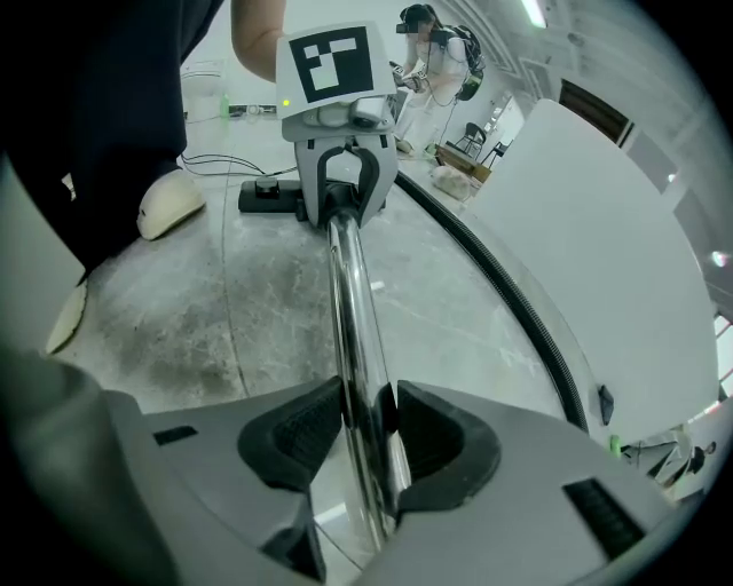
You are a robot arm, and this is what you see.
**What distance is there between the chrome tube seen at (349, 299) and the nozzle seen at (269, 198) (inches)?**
Roughly 8.8 inches.

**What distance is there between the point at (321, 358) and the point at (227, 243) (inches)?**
Roughly 7.4 inches.

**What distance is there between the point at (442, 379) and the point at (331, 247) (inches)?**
Roughly 6.9 inches.

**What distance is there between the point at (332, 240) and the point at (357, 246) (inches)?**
Roughly 1.0 inches.

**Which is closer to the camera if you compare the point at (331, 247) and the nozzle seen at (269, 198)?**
The point at (331, 247).

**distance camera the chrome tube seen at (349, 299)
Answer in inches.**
Roughly 4.7 inches.

